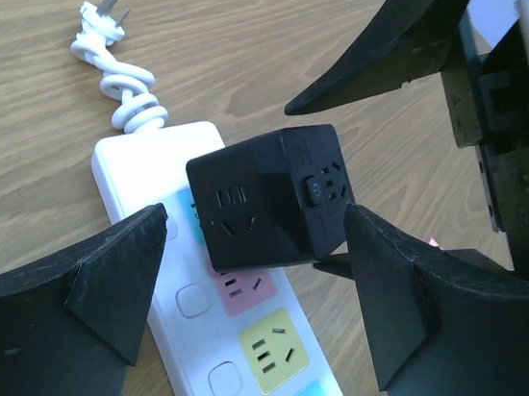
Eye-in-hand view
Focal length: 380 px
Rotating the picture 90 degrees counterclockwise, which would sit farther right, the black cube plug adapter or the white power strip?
The white power strip
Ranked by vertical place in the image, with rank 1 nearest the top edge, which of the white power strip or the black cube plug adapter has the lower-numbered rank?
The black cube plug adapter
